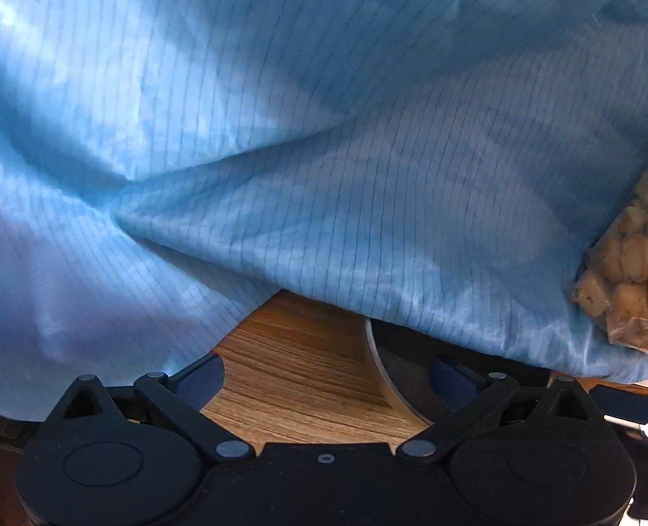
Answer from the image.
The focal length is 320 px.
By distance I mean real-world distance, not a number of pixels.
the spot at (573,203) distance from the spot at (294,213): 0.151 meters.
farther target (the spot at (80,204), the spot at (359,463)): The spot at (80,204).
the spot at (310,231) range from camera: 0.142 meters.
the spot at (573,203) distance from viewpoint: 0.132 meters.
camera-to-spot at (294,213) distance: 0.144 meters.
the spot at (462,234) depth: 0.148 meters.
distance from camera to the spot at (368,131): 0.135 meters.
